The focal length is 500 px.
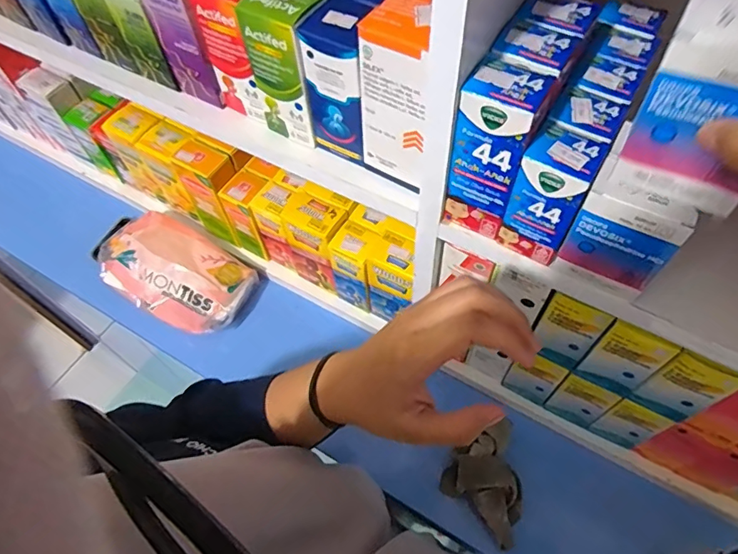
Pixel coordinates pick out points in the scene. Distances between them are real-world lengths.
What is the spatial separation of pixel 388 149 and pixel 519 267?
0.130m

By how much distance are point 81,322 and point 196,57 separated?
1515 millimetres

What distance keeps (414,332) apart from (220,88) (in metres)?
0.295

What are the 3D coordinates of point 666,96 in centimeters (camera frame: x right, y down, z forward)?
(12.6, -7.6, 21.0)

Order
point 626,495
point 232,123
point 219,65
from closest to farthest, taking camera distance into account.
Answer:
point 219,65 < point 232,123 < point 626,495

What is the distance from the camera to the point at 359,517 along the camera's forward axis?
31.6 cm

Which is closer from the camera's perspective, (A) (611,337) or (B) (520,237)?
(B) (520,237)

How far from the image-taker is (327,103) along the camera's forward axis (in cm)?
37.1

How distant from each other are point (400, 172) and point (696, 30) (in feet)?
0.710

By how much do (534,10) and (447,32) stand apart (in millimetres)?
99

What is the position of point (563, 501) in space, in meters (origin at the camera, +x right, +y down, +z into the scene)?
(0.335, 0.385, 0.856)

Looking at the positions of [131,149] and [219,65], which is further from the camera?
[131,149]

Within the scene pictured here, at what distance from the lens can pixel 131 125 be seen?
618 mm

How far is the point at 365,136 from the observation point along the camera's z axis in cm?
37.5

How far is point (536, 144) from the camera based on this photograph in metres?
0.291

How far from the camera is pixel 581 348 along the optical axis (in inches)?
16.48

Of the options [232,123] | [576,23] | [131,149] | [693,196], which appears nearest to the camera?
[693,196]

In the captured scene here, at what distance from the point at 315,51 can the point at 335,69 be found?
1.8cm

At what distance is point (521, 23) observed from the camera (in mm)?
303

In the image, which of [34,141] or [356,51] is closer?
[356,51]

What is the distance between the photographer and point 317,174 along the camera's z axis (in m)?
0.412

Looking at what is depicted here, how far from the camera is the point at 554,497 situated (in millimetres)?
867

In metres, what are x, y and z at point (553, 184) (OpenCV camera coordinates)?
(0.108, -0.054, 0.291)
